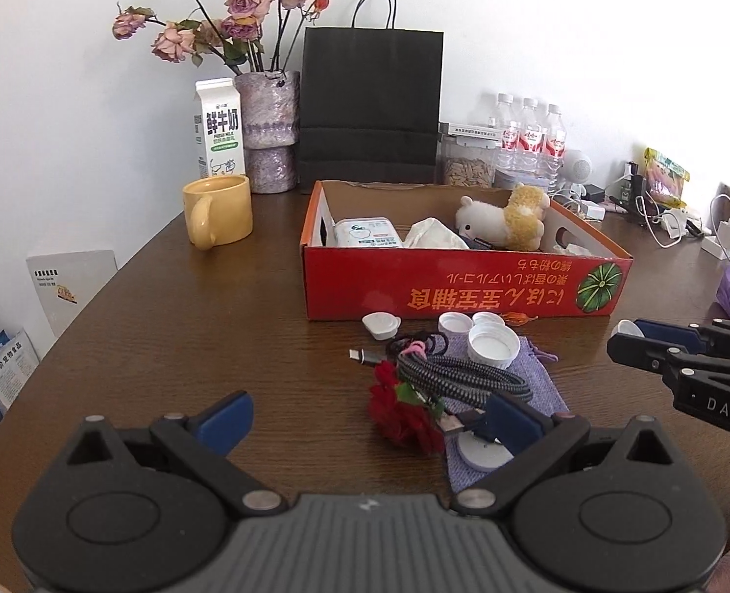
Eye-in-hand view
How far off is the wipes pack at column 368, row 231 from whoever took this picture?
358 millimetres or so.
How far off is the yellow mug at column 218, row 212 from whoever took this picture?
433 millimetres or so.
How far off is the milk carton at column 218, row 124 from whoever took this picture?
544 millimetres or so.
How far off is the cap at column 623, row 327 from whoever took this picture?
193 millimetres or so.
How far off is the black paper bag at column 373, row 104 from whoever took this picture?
597 millimetres or so.
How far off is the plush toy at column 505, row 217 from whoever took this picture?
441 millimetres or so.
